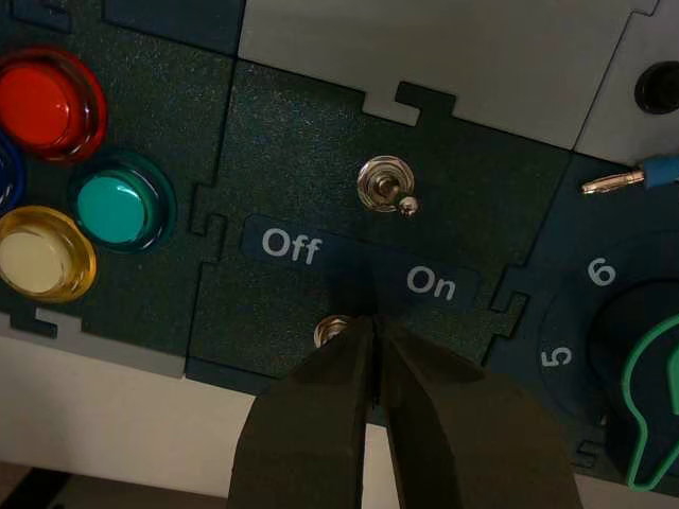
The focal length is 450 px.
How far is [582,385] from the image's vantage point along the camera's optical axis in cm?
15.5

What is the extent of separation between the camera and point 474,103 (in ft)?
0.414

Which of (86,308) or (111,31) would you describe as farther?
(86,308)

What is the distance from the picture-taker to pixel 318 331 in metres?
0.150

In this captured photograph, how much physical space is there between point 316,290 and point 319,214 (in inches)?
0.99

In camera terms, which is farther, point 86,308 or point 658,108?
point 86,308

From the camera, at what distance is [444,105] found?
12.7 centimetres

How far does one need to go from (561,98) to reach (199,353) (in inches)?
5.46

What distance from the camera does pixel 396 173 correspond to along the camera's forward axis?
0.435ft

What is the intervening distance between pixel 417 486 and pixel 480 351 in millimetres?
63

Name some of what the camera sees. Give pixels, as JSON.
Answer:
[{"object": "bottom switch", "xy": [331, 331]}]

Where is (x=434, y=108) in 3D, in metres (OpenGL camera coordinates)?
(0.027, 0.041, -0.127)

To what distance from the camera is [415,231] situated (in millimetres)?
139

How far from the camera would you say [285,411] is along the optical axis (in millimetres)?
78

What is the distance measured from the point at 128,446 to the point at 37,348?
0.081m

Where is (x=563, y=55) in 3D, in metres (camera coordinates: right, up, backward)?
(0.061, 0.054, -0.121)

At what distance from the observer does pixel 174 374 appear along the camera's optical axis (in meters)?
0.160
